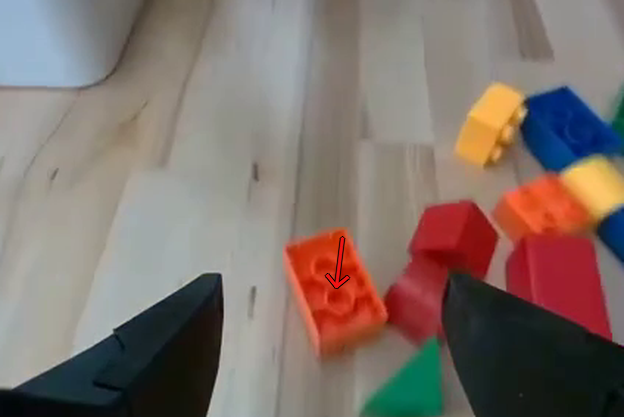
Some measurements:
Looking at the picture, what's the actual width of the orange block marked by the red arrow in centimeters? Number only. 3.3
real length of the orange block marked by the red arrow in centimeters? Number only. 5.1
